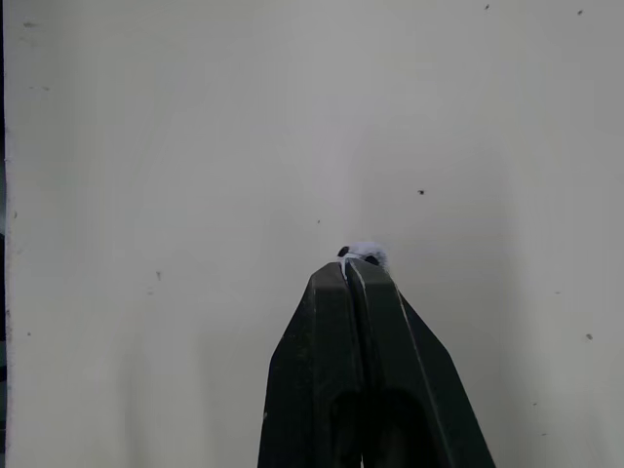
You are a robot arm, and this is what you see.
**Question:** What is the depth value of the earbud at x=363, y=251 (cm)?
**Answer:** The camera sees the earbud at x=363, y=251 at a depth of 12.0 cm.

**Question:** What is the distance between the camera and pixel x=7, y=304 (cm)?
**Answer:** Measured from the camera, pixel x=7, y=304 is 12.8 cm away.

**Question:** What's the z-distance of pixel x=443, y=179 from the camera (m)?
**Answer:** From the lens, pixel x=443, y=179 is about 0.122 m away.

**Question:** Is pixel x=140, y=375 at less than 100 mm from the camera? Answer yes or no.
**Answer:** No

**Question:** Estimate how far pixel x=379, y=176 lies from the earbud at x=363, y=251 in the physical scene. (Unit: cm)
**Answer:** The distance of the earbud at x=363, y=251 from pixel x=379, y=176 is about 2.5 cm.

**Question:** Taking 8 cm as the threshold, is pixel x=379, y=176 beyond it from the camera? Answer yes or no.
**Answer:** Yes

